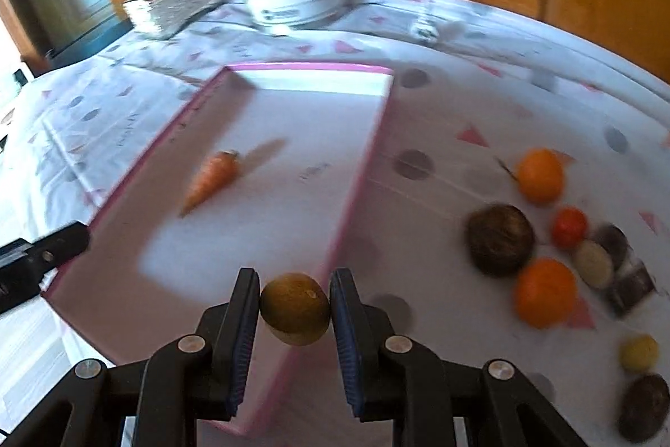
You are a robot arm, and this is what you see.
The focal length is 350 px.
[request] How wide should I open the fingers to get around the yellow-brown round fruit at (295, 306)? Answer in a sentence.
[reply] To grasp the yellow-brown round fruit at (295, 306), the gripper must open about 2.2 centimeters.
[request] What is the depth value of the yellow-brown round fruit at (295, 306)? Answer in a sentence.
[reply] Along the camera's viewing axis, the yellow-brown round fruit at (295, 306) is 11.0 centimeters out.
